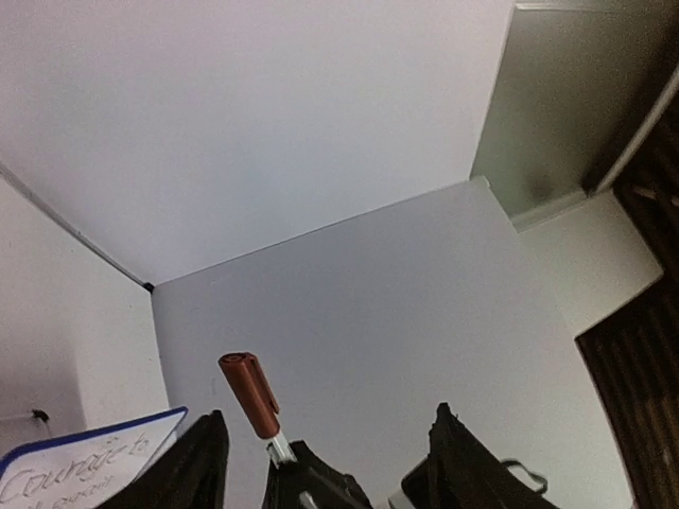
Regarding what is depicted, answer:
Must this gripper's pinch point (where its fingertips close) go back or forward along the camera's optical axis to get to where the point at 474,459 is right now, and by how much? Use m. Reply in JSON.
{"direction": "back", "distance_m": 0.021}

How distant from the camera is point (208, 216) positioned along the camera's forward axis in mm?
750

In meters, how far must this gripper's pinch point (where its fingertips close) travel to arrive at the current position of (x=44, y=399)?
0.51

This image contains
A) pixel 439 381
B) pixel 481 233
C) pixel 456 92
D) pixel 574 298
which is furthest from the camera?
pixel 574 298

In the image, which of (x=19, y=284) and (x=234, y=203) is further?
(x=234, y=203)

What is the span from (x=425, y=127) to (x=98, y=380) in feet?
2.68

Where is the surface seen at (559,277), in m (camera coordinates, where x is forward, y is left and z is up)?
(1.315, -0.969, -0.123)

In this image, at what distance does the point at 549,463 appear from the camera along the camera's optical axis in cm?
61.3

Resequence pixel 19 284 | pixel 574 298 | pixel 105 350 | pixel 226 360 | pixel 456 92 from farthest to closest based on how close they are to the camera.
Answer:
pixel 574 298, pixel 456 92, pixel 105 350, pixel 19 284, pixel 226 360

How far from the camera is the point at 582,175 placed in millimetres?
1359

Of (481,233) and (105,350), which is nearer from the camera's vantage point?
(105,350)

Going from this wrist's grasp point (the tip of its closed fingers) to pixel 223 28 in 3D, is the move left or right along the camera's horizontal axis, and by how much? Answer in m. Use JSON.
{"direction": "left", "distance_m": 0.147}

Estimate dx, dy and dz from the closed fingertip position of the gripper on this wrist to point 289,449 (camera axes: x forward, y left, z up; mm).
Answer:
(54, 19, -41)

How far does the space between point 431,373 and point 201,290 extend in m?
0.61

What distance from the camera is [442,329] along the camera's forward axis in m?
0.80

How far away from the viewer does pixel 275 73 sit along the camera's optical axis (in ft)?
1.69

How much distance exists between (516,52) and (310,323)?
81.5 cm

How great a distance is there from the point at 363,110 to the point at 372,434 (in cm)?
66.5

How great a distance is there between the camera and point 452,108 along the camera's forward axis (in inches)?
27.98

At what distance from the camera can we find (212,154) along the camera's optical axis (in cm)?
61.0

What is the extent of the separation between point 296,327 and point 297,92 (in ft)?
1.73

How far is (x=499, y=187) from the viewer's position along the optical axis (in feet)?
3.94

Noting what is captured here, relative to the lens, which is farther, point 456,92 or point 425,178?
point 425,178

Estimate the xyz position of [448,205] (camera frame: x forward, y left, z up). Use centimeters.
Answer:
(95.6, -32.4, 11.8)

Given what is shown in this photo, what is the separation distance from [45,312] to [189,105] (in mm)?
399

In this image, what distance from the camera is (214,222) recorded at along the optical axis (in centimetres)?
77.5

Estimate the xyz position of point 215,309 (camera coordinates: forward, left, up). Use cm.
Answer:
(88.2, 29.2, -15.6)
